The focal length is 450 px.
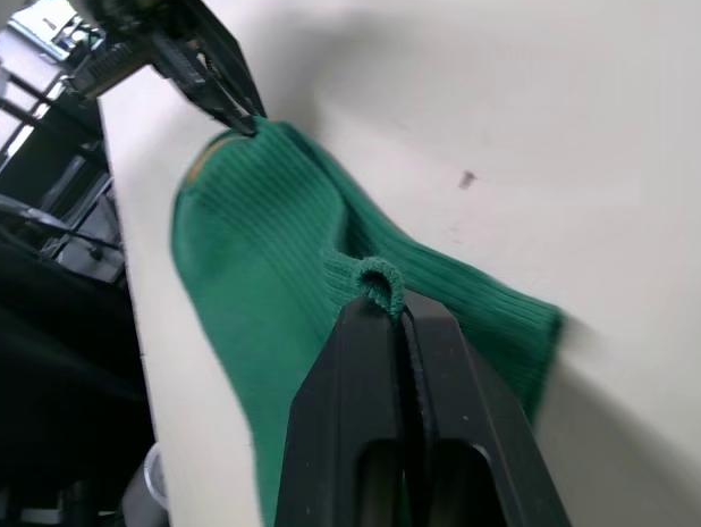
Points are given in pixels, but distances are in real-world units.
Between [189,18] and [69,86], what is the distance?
0.071 metres

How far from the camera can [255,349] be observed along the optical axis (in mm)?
155

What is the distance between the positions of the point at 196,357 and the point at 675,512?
169 millimetres

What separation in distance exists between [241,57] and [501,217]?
140mm

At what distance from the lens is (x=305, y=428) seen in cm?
6.1

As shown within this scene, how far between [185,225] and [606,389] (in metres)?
0.163

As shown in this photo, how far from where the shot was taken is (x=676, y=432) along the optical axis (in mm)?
88

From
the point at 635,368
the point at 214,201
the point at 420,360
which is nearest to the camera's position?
the point at 420,360

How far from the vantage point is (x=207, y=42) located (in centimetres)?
19.6

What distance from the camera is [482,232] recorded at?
0.131 m

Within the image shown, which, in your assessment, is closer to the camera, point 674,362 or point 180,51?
point 674,362

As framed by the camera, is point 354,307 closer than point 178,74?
Yes

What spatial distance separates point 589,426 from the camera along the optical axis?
96mm

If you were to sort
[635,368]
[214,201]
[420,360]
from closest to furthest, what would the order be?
[420,360] → [635,368] → [214,201]

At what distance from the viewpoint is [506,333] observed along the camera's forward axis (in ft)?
0.354

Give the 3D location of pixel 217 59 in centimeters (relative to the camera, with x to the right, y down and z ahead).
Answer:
(-5.9, -9.0, 19.4)

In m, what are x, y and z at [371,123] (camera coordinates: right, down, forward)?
(0.009, -0.059, 0.185)

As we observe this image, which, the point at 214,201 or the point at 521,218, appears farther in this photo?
the point at 214,201

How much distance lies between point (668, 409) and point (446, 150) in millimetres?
100

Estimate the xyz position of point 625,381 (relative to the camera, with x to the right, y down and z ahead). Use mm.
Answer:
(60, 25, 95)

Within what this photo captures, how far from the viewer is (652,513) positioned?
0.085 m

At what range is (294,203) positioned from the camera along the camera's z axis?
174 millimetres

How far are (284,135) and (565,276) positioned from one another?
0.125 meters
